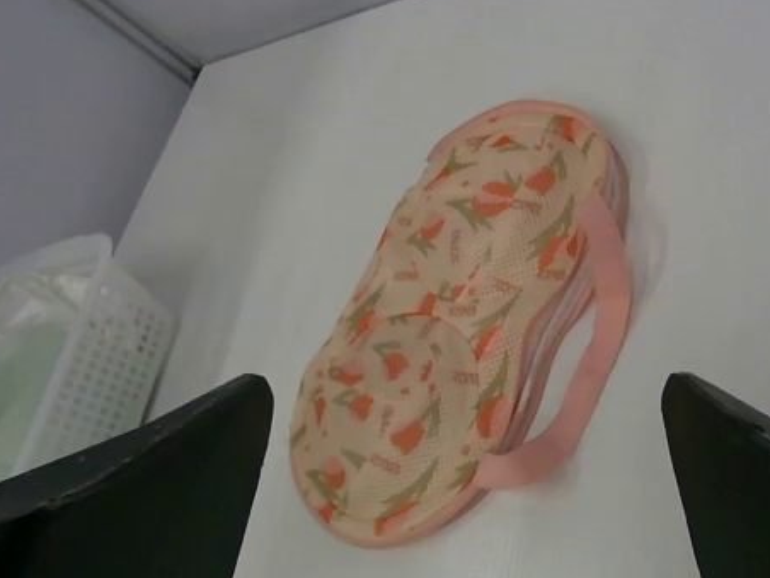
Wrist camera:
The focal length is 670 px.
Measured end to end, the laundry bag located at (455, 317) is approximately 302mm.
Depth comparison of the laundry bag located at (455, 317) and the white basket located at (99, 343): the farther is the white basket.
